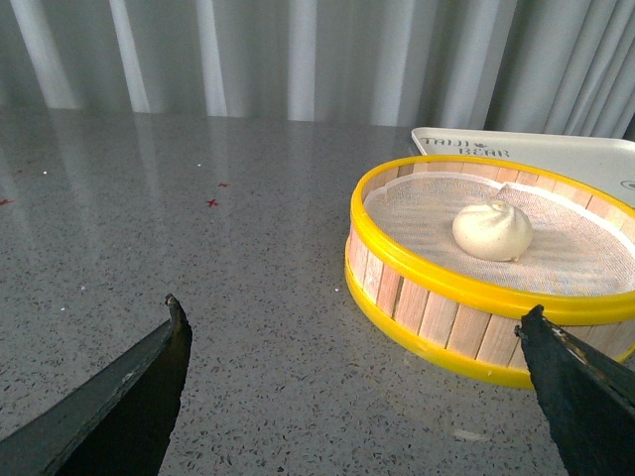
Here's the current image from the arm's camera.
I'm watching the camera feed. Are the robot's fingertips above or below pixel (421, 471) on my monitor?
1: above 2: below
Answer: 1
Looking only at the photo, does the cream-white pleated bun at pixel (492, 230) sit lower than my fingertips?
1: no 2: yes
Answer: 1
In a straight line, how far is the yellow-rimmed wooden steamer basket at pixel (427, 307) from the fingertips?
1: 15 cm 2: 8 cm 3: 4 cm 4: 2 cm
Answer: 1
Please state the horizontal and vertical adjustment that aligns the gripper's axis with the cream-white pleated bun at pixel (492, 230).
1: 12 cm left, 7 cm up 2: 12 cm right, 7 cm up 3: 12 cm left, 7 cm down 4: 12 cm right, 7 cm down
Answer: 4
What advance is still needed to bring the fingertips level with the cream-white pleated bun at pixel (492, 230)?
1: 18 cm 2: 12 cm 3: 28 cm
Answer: 1
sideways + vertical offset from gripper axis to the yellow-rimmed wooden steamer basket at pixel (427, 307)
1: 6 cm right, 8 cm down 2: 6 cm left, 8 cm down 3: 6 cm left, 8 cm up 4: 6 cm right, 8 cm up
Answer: 1
